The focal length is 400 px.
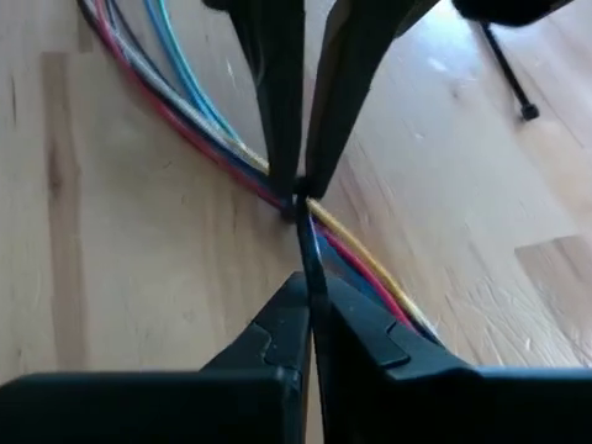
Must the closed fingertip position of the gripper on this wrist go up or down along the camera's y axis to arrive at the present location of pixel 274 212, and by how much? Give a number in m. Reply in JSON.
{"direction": "up", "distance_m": 0.022}

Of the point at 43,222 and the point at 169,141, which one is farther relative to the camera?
the point at 169,141

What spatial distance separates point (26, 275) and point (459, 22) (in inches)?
10.83

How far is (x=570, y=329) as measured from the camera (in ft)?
0.526

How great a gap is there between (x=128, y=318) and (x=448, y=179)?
0.476 ft

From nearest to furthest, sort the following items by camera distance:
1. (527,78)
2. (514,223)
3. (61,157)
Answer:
(61,157)
(514,223)
(527,78)

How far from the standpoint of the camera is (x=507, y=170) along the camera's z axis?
199 mm

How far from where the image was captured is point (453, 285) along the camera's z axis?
156 millimetres

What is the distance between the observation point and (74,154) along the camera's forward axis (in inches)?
5.50

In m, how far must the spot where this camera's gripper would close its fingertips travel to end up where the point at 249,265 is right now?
0.035

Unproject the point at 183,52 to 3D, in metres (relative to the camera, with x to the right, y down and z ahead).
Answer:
(-0.052, -0.077, 0.180)

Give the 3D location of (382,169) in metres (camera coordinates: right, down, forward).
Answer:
(0.038, -0.023, 0.176)

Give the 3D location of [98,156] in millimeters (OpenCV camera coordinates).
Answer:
(-72, -24, 142)

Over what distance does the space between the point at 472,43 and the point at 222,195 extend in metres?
0.198

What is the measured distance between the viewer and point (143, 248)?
130 millimetres

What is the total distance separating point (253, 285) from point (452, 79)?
0.169m

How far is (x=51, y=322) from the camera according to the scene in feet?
0.365

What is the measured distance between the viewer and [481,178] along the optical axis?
0.626 ft

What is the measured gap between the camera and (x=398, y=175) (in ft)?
0.581

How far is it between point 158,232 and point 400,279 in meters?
0.089

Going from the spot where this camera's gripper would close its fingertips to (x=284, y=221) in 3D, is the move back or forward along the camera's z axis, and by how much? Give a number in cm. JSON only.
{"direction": "forward", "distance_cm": 4.0}

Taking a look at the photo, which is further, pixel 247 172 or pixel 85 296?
pixel 247 172

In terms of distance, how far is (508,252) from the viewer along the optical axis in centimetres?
17.2

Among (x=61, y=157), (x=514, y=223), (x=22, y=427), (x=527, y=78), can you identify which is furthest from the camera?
(x=527, y=78)

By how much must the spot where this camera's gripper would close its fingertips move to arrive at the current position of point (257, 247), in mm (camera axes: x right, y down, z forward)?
(-20, -10, 32)

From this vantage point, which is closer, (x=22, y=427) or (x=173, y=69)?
(x=22, y=427)

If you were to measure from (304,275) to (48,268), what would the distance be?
0.262 ft
